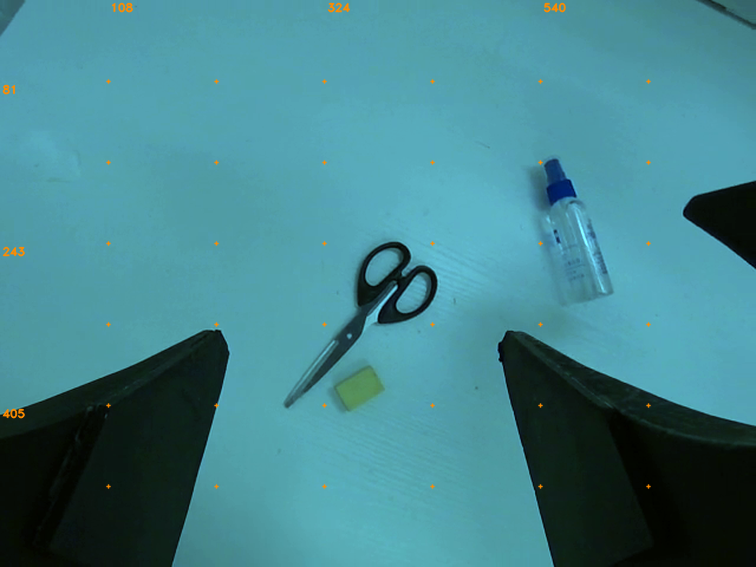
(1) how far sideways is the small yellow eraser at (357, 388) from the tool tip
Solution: Measured sideways from the fingers, the position of the small yellow eraser at (357, 388) is 12 mm to the left.
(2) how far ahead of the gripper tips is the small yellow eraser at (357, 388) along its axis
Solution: Along the gripper's pointing direction, the small yellow eraser at (357, 388) lies ahead of the fingertips by 82 mm.
